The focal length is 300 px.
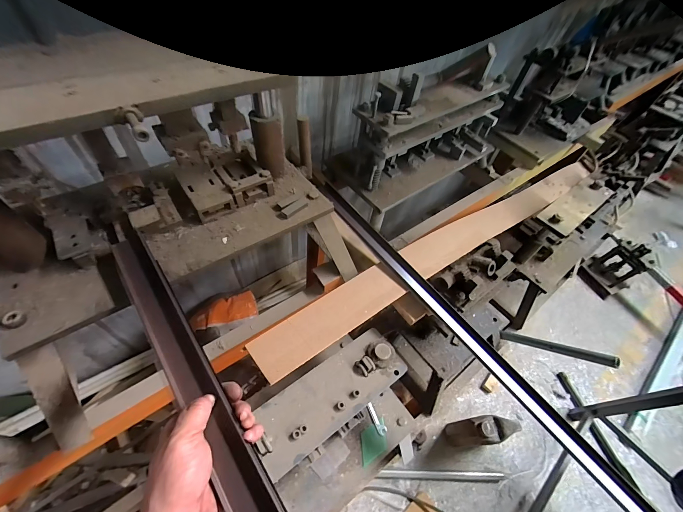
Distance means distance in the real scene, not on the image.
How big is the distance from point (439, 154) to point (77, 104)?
3.049ft

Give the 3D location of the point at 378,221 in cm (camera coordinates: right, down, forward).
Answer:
(10.1, -9.4, 81.0)

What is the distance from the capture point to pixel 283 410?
56.8 centimetres

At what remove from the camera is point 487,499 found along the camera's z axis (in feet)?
3.674

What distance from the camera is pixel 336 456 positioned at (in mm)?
684

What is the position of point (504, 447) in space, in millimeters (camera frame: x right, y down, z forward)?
(690, 808, 1251)

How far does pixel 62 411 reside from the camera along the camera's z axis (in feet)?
1.406

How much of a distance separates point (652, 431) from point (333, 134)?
1868 millimetres

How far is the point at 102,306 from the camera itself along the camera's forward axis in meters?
0.390

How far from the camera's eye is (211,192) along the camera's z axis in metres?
0.498

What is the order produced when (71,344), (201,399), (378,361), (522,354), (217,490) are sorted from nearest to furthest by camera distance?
(217,490), (201,399), (378,361), (71,344), (522,354)

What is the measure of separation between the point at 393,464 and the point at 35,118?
138.7cm

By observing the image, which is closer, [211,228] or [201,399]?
[201,399]

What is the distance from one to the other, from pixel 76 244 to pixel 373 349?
543 millimetres

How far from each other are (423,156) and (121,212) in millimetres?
732

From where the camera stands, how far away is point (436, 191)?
1962mm

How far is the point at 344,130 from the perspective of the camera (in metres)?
1.044

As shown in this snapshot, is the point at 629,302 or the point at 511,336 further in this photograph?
the point at 629,302

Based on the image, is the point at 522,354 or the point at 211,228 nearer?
the point at 211,228

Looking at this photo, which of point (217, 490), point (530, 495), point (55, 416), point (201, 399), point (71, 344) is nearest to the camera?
point (217, 490)

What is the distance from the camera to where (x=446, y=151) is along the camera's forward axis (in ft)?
3.252

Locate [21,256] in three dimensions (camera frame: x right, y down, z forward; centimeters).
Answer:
(-42.7, 0.0, 39.5)

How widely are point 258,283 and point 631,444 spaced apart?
170.4 cm
